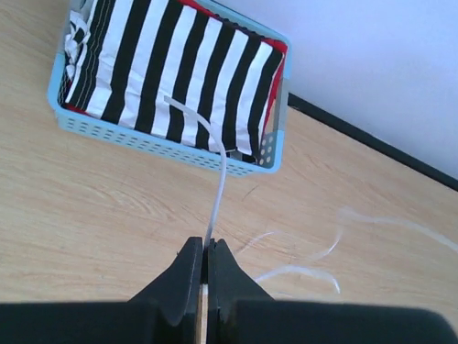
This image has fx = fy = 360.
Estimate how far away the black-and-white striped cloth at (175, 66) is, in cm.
46.0
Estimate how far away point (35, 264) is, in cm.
42.2
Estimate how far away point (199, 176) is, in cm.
52.3
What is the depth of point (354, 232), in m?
0.631
